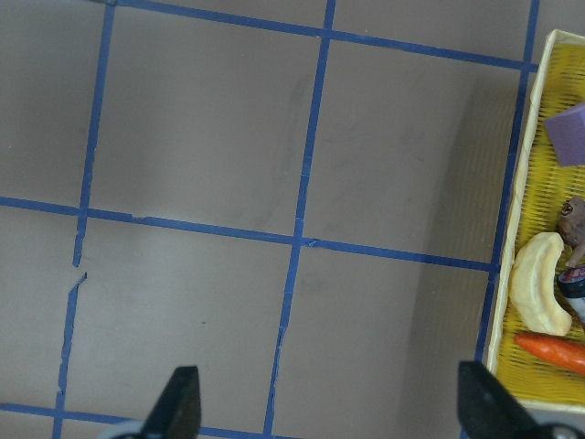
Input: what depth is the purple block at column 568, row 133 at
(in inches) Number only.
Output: 17.8
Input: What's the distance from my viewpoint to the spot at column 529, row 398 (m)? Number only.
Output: 0.465
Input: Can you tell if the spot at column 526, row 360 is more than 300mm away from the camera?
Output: Yes.
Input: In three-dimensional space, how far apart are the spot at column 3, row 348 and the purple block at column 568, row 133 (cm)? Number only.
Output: 66.9
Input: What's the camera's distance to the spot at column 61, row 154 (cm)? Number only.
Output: 47.3
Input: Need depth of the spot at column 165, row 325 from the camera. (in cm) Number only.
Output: 48.6
